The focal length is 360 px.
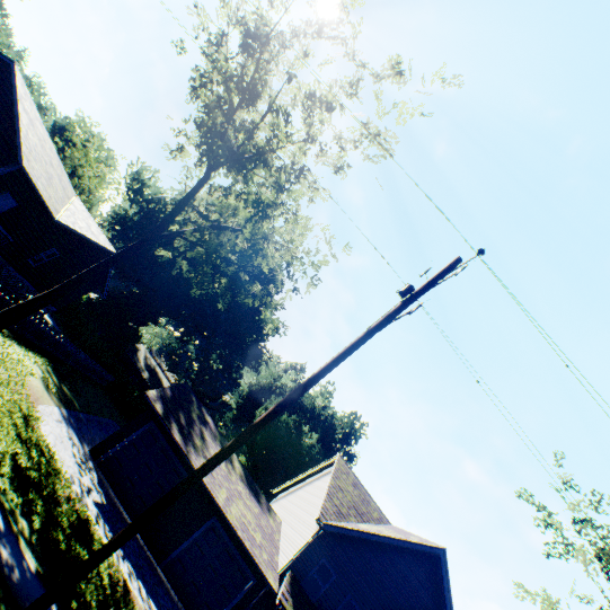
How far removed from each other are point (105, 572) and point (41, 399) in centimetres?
772

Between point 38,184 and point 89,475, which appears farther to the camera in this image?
point 38,184

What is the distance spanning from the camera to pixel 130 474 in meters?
17.2

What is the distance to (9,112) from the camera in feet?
52.5

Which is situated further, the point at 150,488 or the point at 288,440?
the point at 288,440

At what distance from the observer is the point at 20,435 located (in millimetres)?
10807

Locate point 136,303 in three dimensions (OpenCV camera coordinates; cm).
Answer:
(-2070, -22, 4315)

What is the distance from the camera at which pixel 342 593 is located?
18256 mm

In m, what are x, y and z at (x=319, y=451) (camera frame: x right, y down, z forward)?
(1.96, 21.30, 53.84)

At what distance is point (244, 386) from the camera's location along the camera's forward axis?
57.3 m

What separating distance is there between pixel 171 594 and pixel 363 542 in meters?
9.44

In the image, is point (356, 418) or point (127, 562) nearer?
point (127, 562)

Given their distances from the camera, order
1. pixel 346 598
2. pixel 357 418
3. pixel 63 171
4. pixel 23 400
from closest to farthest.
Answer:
pixel 23 400 → pixel 346 598 → pixel 63 171 → pixel 357 418

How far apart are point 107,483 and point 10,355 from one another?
23.8ft

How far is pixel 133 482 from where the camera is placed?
17108 mm

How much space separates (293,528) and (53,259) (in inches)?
867

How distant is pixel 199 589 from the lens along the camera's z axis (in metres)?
16.6

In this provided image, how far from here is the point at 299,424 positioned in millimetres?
50725

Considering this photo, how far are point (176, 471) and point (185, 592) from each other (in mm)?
4964

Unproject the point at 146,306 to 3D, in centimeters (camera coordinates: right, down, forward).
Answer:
(-1911, 6, 4216)

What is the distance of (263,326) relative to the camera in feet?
162

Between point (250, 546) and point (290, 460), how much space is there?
34878mm

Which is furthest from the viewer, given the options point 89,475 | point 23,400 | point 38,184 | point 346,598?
point 346,598
